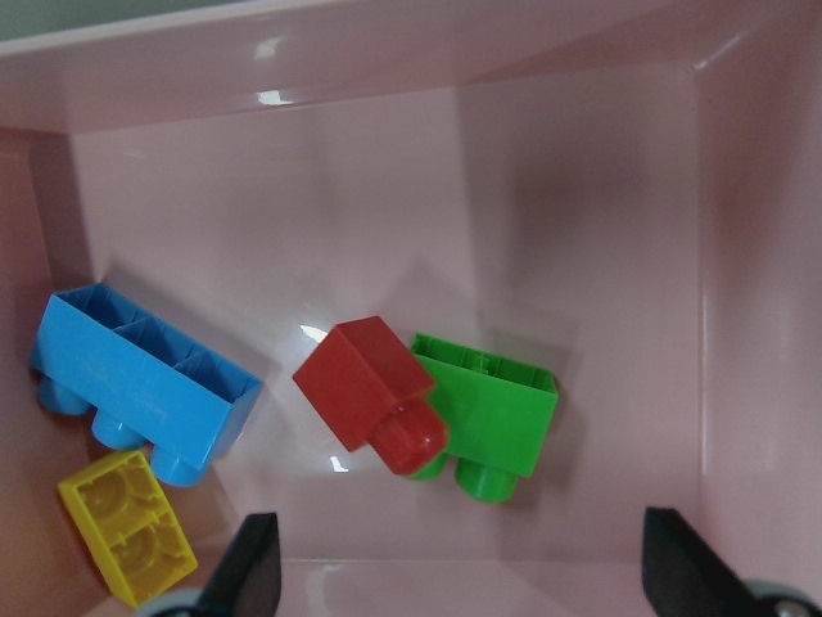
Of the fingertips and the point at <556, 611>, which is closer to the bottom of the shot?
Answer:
The point at <556, 611>
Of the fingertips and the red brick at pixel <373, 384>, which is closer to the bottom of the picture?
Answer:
The fingertips
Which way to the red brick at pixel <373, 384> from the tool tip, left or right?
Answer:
Left
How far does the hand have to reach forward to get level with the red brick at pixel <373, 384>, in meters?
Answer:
0.045 m
